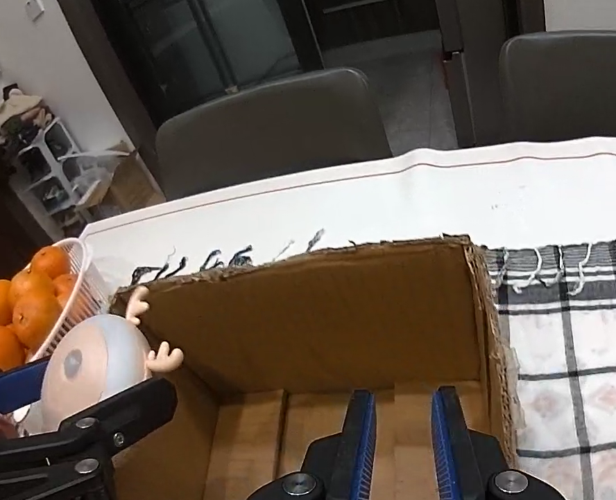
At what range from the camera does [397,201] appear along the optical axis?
18.25 inches

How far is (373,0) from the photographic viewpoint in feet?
8.906

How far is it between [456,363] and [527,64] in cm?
42.0

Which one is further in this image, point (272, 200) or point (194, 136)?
point (194, 136)

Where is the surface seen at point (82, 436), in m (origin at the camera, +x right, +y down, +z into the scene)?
(-0.072, 0.053, 0.109)

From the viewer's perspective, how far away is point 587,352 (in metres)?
0.262

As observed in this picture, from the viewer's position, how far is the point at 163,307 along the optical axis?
0.878 feet

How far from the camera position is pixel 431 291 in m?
0.211

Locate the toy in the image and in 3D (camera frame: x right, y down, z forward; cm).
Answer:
(96, 356), at (-8.7, 3.9, 15.4)

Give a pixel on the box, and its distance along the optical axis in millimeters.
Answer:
[325,314], 243 millimeters

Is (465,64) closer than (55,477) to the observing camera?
No

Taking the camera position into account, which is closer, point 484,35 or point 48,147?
point 484,35

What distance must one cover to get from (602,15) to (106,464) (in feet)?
4.616

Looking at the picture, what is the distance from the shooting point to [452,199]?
1.425 feet

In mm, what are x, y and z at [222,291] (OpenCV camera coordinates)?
(-50, 23, 246)

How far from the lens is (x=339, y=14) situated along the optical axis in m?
2.853

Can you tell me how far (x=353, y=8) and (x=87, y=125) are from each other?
2.101 m

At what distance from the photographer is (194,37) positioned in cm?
139.7

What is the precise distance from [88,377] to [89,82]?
5.633 ft
